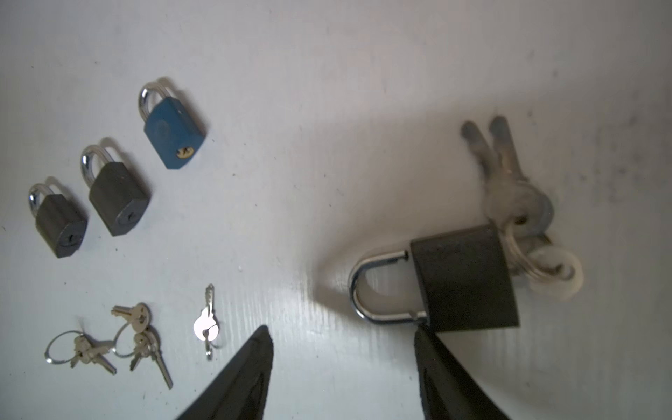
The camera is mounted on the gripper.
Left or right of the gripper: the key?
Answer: right
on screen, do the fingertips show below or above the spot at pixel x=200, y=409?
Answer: The fingertips appear above the spot at pixel x=200, y=409 in the image.
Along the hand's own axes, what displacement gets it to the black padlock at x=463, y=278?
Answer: Roughly 4.2cm right, 2.9cm up and 0.0cm forward.
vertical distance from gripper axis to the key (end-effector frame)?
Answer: Looks like 3.4cm up.
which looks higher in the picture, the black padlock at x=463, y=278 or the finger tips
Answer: The black padlock at x=463, y=278 is higher in the picture.
